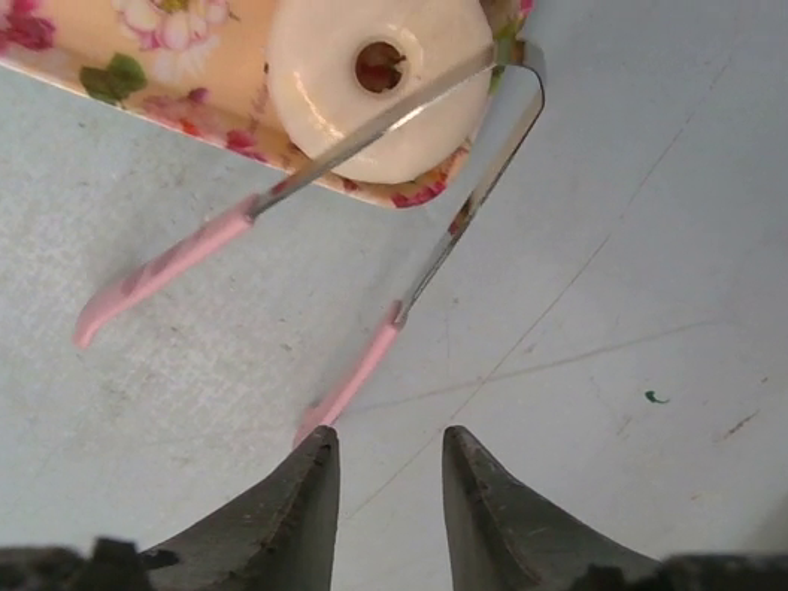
- Would the white donut @ (326,30) be close enough for the gripper fingertips to reach if they can move at most 20 centimetres in a straight line?
A: Yes B: No
- A: Yes
- To put the white donut @ (326,30) where the floral tray @ (158,55) is, should it go right or left in the photo?
A: left B: right
- A: left
- Suppose the gripper extends 30 centimetres forward. Do the fingertips end up beyond the point level with the floral tray @ (158,55)?
A: Yes B: No
- A: Yes
